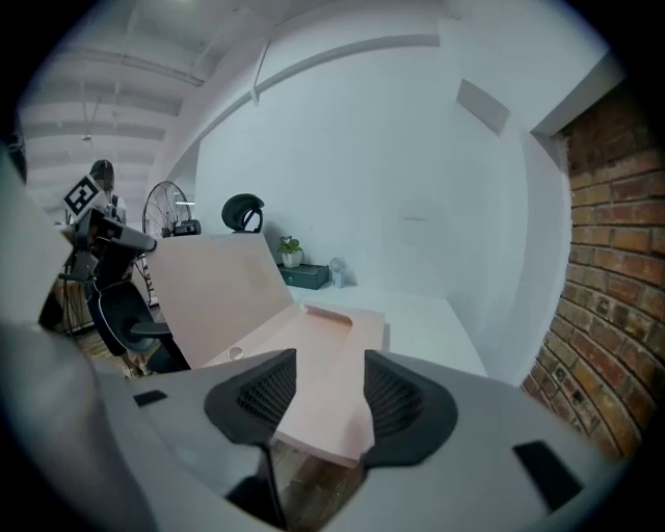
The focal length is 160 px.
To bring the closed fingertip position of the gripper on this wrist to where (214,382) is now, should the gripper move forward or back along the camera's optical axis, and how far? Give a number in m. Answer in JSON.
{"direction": "back", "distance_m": 0.058}

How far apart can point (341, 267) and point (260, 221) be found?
1.452 ft

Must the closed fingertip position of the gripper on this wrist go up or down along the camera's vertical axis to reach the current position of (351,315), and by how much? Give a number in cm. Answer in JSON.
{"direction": "down", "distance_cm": 5.4}

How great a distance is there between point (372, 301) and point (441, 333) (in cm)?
24.9

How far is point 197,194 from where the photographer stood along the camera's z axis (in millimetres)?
1231

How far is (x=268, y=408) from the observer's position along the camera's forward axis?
0.065 m

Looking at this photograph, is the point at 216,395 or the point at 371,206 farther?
the point at 371,206

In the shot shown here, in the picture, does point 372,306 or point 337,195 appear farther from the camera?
point 337,195

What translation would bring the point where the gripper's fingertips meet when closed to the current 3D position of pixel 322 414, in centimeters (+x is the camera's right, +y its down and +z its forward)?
(-0.5, 12.1, 4.2)

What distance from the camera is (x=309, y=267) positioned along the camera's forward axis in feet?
2.360

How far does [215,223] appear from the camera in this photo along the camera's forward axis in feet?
3.706

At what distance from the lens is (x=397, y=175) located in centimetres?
54.4

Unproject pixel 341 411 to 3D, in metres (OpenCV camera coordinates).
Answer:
(0.010, 0.167, 0.146)

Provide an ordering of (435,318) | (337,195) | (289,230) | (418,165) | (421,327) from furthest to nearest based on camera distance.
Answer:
1. (289,230)
2. (337,195)
3. (418,165)
4. (435,318)
5. (421,327)

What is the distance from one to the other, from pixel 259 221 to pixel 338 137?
55.0 centimetres

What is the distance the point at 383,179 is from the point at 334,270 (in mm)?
435

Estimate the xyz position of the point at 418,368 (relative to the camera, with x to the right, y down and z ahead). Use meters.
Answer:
(0.048, 0.056, 0.073)

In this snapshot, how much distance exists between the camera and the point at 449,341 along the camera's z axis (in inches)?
11.98

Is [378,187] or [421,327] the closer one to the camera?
[421,327]

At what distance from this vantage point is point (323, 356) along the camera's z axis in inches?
10.49

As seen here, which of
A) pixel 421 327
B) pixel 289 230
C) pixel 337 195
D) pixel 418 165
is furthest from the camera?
pixel 289 230

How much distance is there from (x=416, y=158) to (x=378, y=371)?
717mm

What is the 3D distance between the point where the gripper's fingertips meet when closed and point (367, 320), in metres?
0.255

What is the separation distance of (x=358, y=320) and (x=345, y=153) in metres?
0.693

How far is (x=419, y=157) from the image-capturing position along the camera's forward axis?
1.615ft

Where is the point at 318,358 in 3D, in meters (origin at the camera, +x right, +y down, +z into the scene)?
(-0.026, 0.162, 0.262)

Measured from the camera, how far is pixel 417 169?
1.666ft
